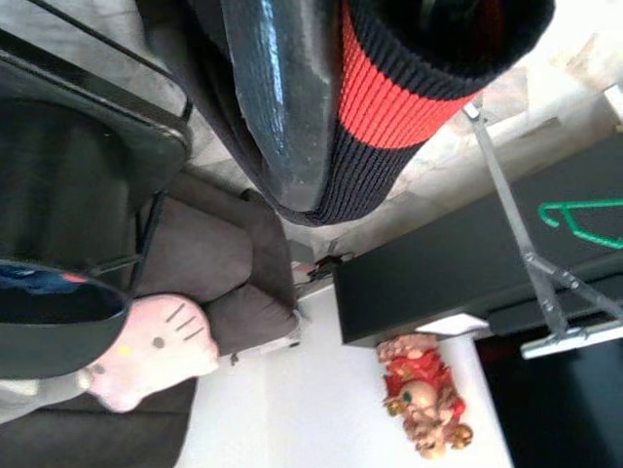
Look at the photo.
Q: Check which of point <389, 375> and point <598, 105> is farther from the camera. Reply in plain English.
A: Point <389, 375> sits farther back.
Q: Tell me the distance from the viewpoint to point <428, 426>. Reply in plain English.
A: Estimated at 1.42 m.
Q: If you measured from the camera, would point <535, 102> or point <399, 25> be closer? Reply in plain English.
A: Looks like point <399, 25>.
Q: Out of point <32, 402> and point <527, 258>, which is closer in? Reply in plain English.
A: point <527, 258>
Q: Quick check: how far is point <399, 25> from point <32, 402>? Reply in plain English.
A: Straight line: 1.34 m.
